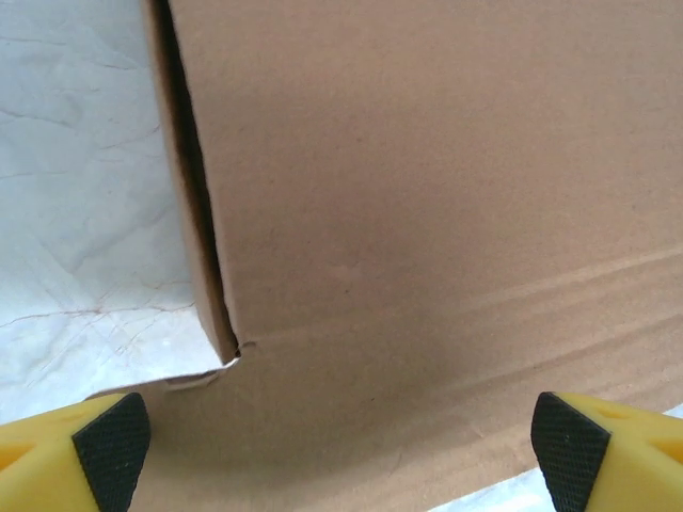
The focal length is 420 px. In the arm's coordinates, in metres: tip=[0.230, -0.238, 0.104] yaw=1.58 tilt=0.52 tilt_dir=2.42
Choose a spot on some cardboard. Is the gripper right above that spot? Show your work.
Cardboard: at (442, 196)
Spot straight below the gripper: (268, 334)
Offset right in the image ~ 0.078 m
Offset up in the image ~ 0.053 m
Image right, in the arm's axes = (cos(yaw), sin(yaw)) = (cos(1.58), sin(1.58)) = (-0.009, 1.000)
Image up, in the arm's axes = (-sin(yaw), cos(yaw)) = (-1.000, -0.009)
Move = offset right * image right + offset up * image up = 0.078 * (-0.009, 1.000) + 0.053 * (-1.000, -0.009) = (-0.054, 0.078) m
Target = tip + move = (0.230, -0.238) + (-0.054, 0.078) = (0.176, -0.160) m
Length of the move = sqrt((-0.054)**2 + 0.078**2) = 0.095 m
Lined up (within 0.02 m)? 0.095 >= 0.02, so no
